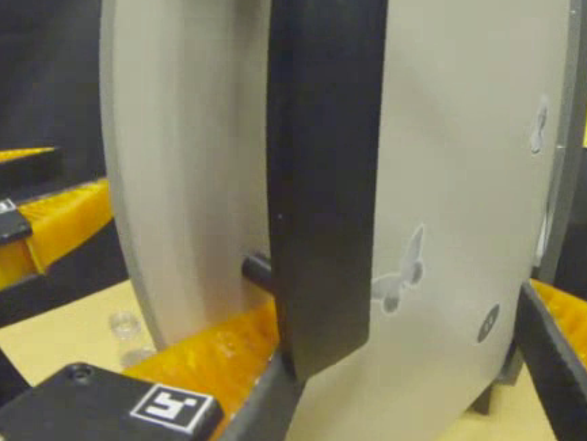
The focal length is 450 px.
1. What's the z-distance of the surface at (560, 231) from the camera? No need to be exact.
34 centimeters
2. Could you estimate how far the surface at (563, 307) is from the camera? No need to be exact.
12 centimeters
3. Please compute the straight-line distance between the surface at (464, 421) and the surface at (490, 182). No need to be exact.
40 centimeters
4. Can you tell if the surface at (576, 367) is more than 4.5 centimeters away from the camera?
Yes
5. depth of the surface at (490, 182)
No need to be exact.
25 centimeters
